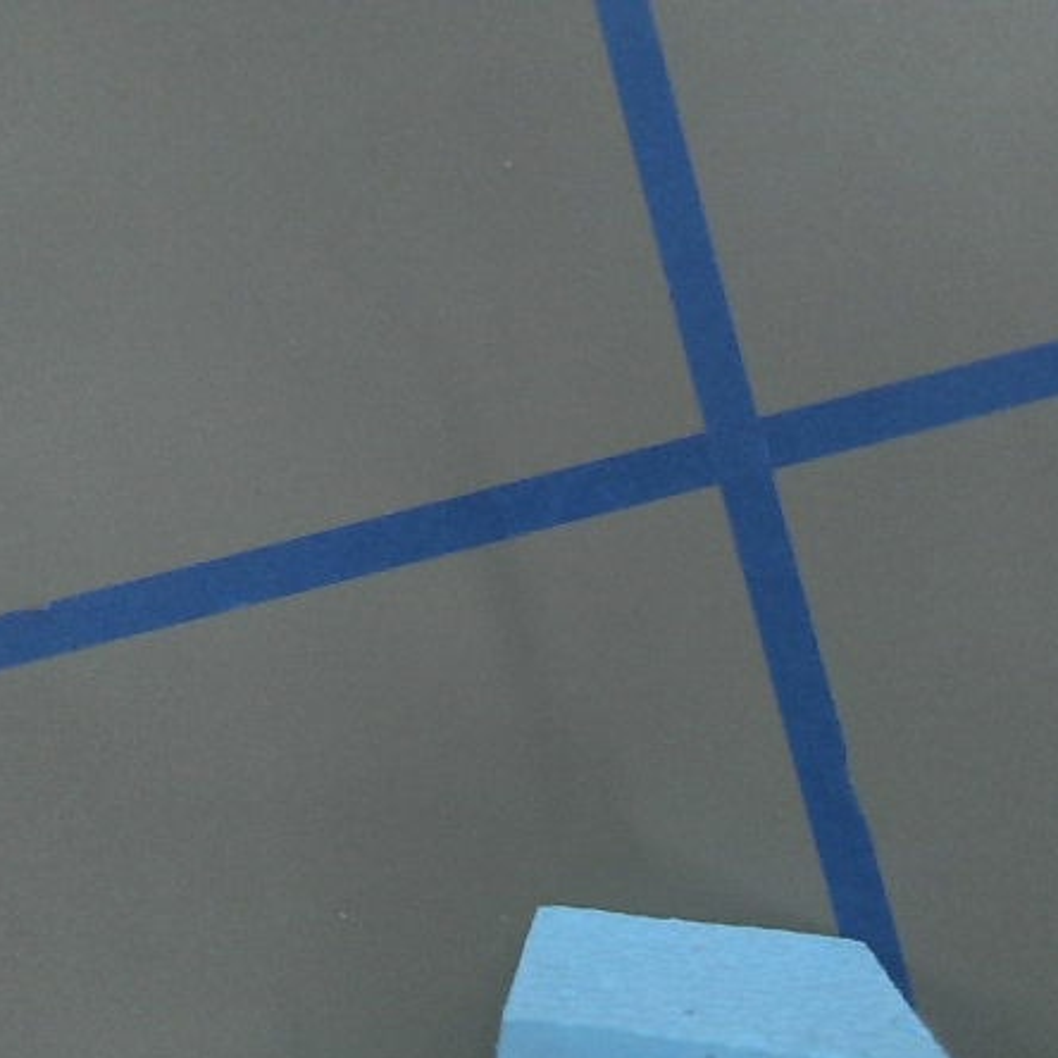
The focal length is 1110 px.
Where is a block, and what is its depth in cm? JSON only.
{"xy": [651, 1030], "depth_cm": 14.0}
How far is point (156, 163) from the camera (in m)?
0.209
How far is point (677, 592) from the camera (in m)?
0.203
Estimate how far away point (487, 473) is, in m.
0.205
